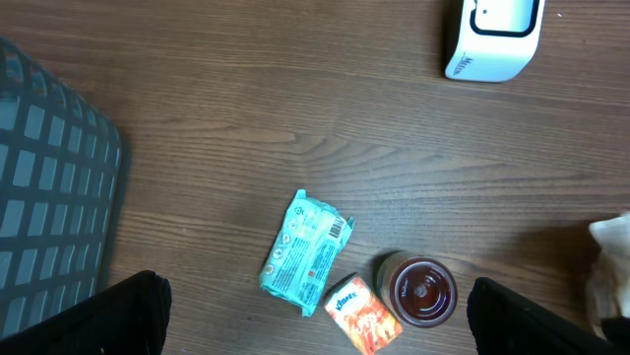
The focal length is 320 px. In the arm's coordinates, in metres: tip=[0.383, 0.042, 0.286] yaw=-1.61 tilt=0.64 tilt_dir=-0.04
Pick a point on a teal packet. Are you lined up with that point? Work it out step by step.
Teal packet: pixel (316, 231)
Going straight down, the gripper lands at: (313, 252)
Gap right in the image ≈ 0.004 m
Gap up in the image ≈ 0.023 m
Image right, in the arm's axes = (cos(yaw), sin(yaw)) = (cos(-1.61), sin(-1.61)) = (-0.039, -0.999)
Image up, in the arm's axes = (-sin(yaw), cos(yaw)) = (0.999, -0.039)
Move = gap right × image right + gap up × image up = 0.004 × (-0.039, -0.999) + 0.023 × (0.999, -0.039) = (0.023, -0.005) m
Target = tip + move = (0.383, 0.042) + (0.023, -0.005) = (0.406, 0.037) m
Length of the move = √(0.023² + (-0.005)²) = 0.024 m
Lined up (within 0.02 m)? 0.024 ≥ 0.02, so no
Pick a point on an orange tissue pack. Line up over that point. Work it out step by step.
Orange tissue pack: pixel (355, 309)
Going straight down, the gripper lands at: (313, 252)
Gap right in the image ≈ 0.047 m
Gap up in the image ≈ -0.060 m
Image right, in the arm's axes = (cos(yaw), sin(yaw)) = (cos(-1.61), sin(-1.61)) = (-0.039, -0.999)
Image up, in the arm's axes = (-sin(yaw), cos(yaw)) = (0.999, -0.039)
Move = gap right × image right + gap up × image up = 0.047 × (-0.039, -0.999) + (-0.060) × (0.999, -0.039) = (-0.062, -0.045) m
Target = tip + move = (0.383, 0.042) + (-0.062, -0.045) = (0.321, -0.003) m
Length of the move = √((-0.062)² + (-0.045)²) = 0.077 m
Lined up before the move (within 0.02 m)? 0.077 ≥ 0.02, so no
